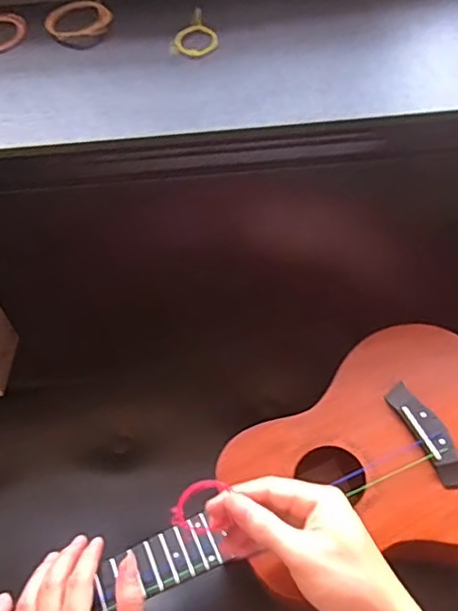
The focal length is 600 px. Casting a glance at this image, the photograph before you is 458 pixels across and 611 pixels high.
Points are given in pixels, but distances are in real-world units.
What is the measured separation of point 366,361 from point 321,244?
2.716 feet

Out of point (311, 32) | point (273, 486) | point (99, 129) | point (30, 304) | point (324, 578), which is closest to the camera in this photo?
point (324, 578)

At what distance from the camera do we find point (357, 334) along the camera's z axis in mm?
1339

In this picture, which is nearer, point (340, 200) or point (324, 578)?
point (324, 578)

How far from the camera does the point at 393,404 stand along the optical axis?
1.699 feet

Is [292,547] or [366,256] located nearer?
[292,547]

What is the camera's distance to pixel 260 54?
1.926ft

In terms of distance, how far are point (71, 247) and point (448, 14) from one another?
87.1 cm

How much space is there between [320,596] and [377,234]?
3.417ft

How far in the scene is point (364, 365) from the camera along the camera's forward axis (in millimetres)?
549

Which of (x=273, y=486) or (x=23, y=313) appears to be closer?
(x=273, y=486)

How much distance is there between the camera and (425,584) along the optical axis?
20.49 inches

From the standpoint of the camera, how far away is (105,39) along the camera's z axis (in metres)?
0.615

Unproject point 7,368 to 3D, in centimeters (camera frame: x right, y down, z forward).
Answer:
(-45.5, 13.3, 123.8)

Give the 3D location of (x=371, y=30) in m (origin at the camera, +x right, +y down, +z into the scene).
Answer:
(0.138, -0.265, 0.601)

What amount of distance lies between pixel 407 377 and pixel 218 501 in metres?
0.223

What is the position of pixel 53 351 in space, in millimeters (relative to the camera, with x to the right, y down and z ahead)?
(-378, 102, 1300)

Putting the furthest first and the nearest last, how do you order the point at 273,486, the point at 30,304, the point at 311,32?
the point at 30,304 → the point at 311,32 → the point at 273,486

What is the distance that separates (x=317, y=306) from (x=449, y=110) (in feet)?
2.713

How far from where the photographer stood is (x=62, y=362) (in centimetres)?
131.1

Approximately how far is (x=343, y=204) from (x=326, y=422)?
857 mm

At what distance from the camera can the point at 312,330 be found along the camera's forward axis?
4.411ft

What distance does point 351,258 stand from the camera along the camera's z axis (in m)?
1.339
